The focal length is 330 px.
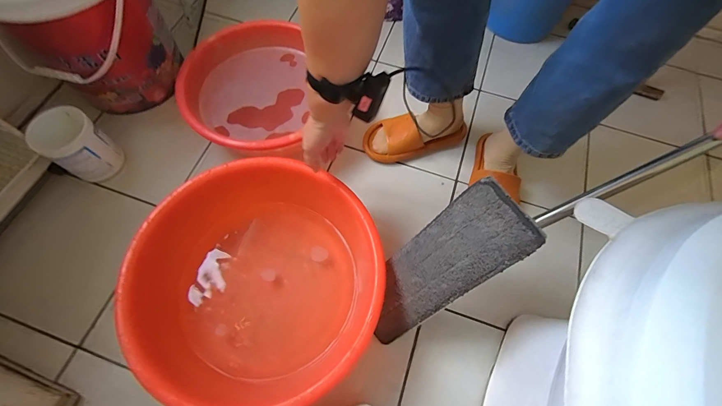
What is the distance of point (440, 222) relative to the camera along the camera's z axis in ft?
1.677

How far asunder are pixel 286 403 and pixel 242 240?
32.0 centimetres

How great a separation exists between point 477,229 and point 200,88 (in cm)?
71.6

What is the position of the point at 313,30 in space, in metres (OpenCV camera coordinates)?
(-0.053, -0.192, 0.367)

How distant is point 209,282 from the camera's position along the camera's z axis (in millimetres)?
635

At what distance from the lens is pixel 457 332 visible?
0.656 m

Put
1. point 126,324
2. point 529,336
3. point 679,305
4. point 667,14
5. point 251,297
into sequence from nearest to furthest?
point 679,305 → point 667,14 → point 126,324 → point 529,336 → point 251,297

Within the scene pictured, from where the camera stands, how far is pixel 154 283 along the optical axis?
566 millimetres

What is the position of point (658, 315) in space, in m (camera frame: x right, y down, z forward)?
(0.225, 0.085, 0.249)

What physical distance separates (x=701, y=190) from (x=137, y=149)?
1468 mm

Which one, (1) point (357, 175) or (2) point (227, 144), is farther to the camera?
(1) point (357, 175)

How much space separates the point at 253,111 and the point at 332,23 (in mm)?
496

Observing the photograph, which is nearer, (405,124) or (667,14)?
(667,14)

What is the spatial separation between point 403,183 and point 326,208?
0.239 m

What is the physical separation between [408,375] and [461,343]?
4.80 inches

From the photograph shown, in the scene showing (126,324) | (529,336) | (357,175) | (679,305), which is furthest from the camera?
(357,175)

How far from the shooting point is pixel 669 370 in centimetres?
23.1

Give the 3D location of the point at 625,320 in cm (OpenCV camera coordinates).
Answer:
(21.4, 9.5, 26.6)

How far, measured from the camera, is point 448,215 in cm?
50.2

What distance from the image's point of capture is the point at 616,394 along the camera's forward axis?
0.813 ft

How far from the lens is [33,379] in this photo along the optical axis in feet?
1.882

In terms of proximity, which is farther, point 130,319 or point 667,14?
point 130,319

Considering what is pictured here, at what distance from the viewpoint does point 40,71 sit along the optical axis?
27.53 inches
